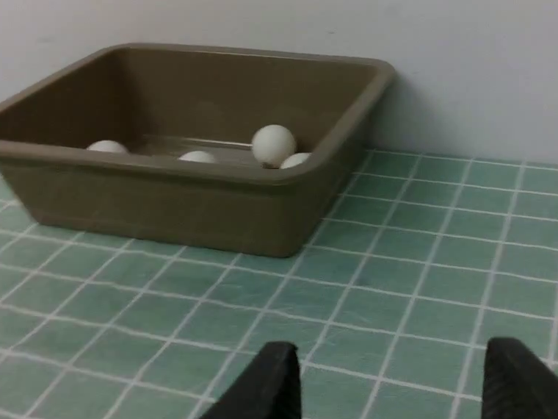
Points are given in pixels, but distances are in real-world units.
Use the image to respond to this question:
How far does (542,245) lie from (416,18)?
0.23 metres

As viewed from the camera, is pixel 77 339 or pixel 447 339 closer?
pixel 447 339

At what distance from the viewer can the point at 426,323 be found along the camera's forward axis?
1.400 ft

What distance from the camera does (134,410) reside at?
39.8 cm

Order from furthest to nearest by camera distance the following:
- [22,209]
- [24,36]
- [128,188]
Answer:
1. [24,36]
2. [22,209]
3. [128,188]

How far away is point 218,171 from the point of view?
441 millimetres

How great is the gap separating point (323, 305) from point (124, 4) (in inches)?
15.41

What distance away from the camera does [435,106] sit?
0.60m

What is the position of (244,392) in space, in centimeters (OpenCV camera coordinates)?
(-0.5, 2.6, 9.7)

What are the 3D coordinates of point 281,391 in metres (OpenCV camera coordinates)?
(0.000, 0.027, 0.101)

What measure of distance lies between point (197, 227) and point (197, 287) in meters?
0.05

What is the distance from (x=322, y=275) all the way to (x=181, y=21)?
0.32 meters

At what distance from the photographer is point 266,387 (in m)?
0.10

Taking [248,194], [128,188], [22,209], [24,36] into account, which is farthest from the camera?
[24,36]

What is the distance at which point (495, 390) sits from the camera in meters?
0.10

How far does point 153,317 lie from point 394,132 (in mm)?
296

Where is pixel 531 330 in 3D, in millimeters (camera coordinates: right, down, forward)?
(160, 77, 408)

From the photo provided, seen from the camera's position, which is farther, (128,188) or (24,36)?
(24,36)

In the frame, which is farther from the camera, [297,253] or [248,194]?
[297,253]

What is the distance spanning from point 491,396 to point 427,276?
0.37m

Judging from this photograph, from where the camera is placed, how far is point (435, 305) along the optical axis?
1.448 ft

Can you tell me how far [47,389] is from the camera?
0.42 metres

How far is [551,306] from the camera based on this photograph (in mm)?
426
